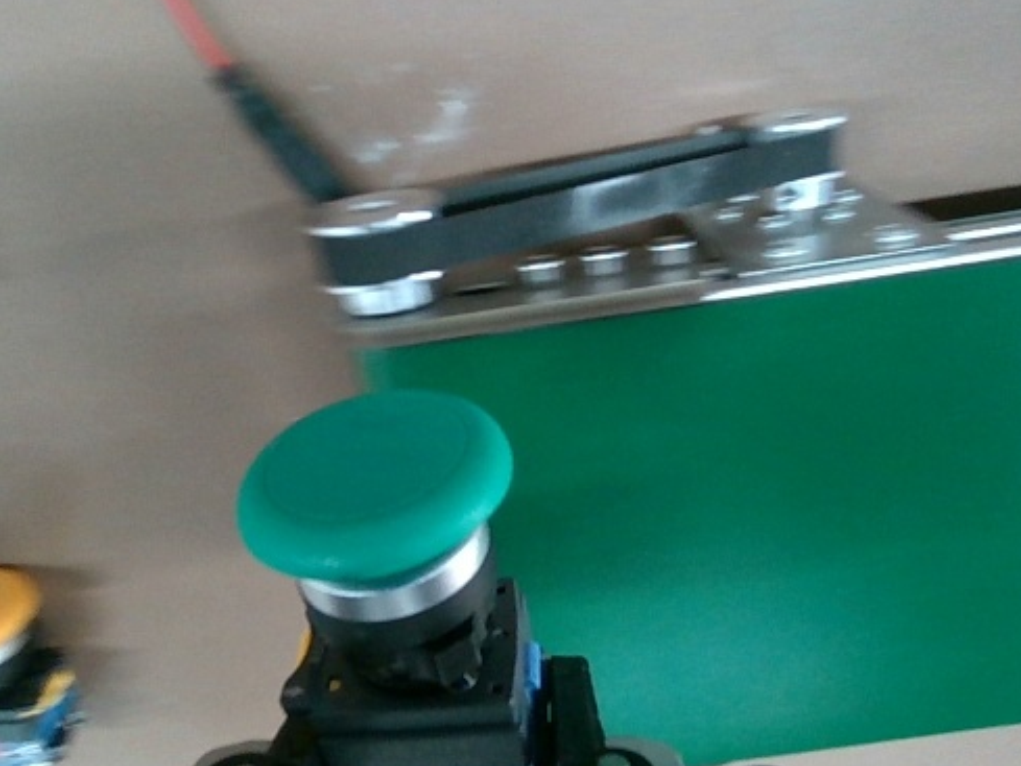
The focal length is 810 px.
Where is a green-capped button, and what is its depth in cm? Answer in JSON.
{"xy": [378, 481], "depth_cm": 11.3}
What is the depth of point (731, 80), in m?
0.22
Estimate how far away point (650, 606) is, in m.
0.21
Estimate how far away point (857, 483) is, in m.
0.20
